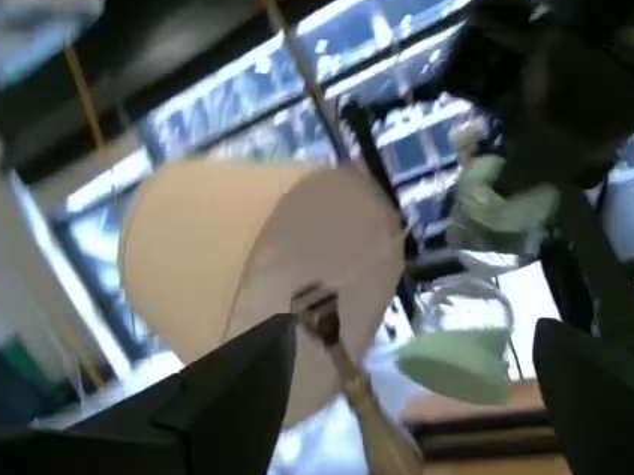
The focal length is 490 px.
Q1. What's the depth to pixel (45, 283)?
(A) 6.7 m
(B) 9.3 m
(C) 4.7 m
(D) 3.4 m
A1. C

Q2. what depth is pixel (257, 123) at
(A) 7.7 m
(B) 16.3 m
(C) 34.3 m
(D) 3.7 m
A2. D

Q3. i need the depth for pixel (348, 123)
(A) 0.5 m
(B) 1.1 m
(C) 0.1 m
(D) 0.2 m
A3. B

Q4. Looking at this photo, what's the depth of pixel (47, 38)?
(A) 3.6 m
(B) 2.0 m
A4. A

Q5. Of pixel (369, 137) and pixel (622, 267), which sits deeper in the scene?
(A) pixel (369, 137)
(B) pixel (622, 267)
A5. A

